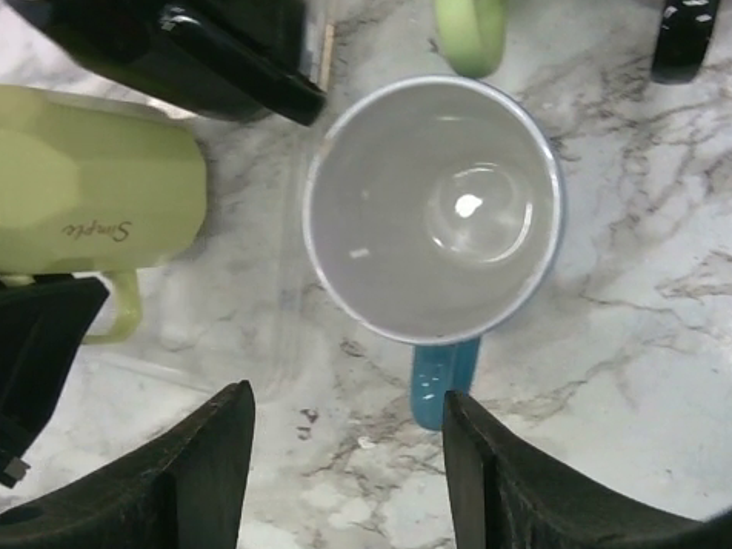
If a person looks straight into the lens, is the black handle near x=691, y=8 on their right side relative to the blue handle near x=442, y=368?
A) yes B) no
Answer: B
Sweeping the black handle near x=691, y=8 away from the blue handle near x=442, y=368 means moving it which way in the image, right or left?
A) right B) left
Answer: A
